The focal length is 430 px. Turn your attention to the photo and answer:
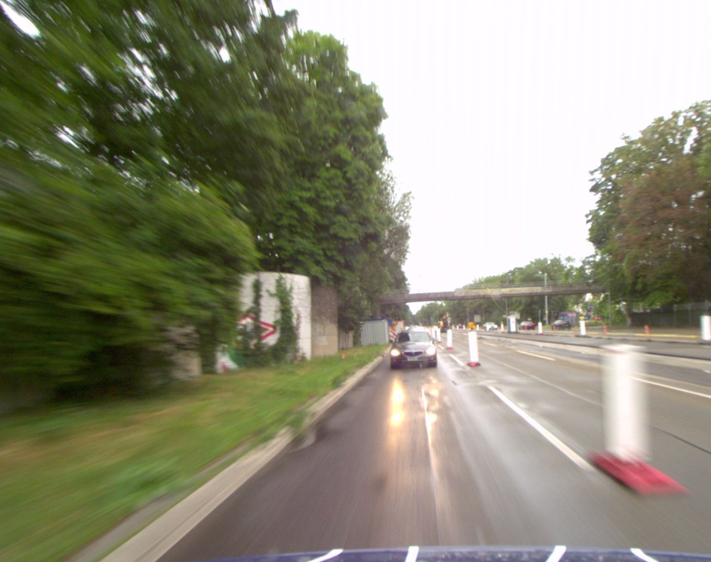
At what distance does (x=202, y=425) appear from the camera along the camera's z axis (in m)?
7.16

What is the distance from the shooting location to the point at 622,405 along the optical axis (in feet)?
23.4

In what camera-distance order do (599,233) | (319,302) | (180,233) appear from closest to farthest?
(180,233) → (319,302) → (599,233)

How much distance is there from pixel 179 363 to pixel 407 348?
25.5 feet

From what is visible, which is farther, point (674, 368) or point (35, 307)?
point (674, 368)

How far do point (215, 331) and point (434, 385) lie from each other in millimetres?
5716

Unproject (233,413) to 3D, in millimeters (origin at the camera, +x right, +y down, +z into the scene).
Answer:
(-2155, 2431, 8098)

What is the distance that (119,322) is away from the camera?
756cm

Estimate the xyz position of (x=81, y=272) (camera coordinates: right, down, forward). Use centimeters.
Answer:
(-395, -8, 711)

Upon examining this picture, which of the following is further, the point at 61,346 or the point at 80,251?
the point at 80,251

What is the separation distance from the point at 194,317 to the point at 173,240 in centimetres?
227

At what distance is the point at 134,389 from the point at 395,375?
7938 mm

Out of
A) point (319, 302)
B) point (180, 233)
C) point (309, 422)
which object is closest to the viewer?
point (309, 422)

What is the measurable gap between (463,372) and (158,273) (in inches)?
372

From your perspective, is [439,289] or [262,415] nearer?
[262,415]

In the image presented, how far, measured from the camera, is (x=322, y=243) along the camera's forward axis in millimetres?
23576

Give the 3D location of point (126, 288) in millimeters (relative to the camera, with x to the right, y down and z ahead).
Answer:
(-3616, 172, 7667)

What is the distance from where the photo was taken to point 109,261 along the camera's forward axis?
304 inches

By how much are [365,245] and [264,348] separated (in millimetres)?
8724

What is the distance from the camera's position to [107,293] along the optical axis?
720cm

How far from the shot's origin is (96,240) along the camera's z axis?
326 inches

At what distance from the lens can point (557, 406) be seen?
24.7 ft

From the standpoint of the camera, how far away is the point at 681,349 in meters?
16.0
